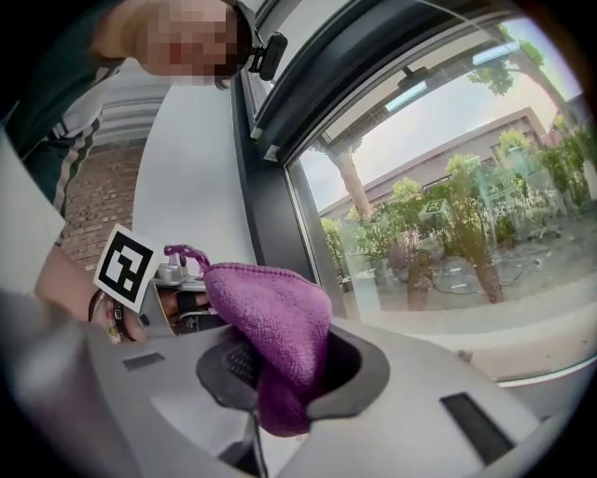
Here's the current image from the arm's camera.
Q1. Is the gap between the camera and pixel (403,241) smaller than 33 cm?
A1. Yes.

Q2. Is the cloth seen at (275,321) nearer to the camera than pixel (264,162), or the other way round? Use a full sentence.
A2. From the camera's viewpoint, the closer of pixel (264,162) and the cloth seen at (275,321) is the cloth seen at (275,321).

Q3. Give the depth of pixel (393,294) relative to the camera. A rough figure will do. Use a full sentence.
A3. Pixel (393,294) sits 23 cm from the camera.

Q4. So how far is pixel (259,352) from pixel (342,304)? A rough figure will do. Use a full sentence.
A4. A straight line from pixel (259,352) to pixel (342,304) would be 31 cm long.

